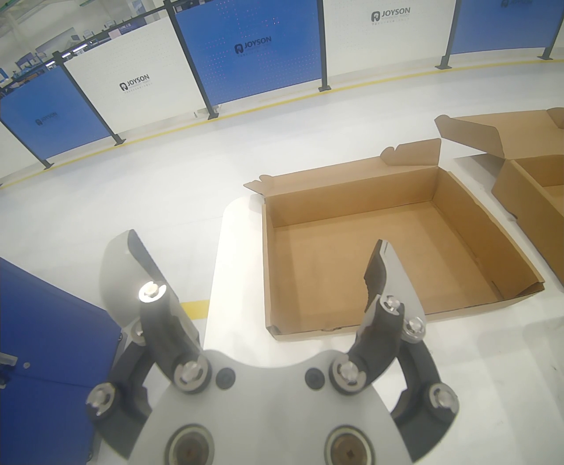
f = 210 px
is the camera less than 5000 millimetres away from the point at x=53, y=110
yes

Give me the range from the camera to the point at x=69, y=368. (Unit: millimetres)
That's 791 millimetres.

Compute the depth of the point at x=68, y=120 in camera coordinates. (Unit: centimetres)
The camera is 275 centimetres from the point at x=68, y=120.

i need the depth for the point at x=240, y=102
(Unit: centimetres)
Roughly 293 centimetres from the viewpoint.

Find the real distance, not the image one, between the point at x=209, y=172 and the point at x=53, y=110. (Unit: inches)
Looks like 106 inches.

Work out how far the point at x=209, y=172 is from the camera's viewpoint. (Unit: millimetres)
The camera is 2013 millimetres from the point at x=209, y=172.

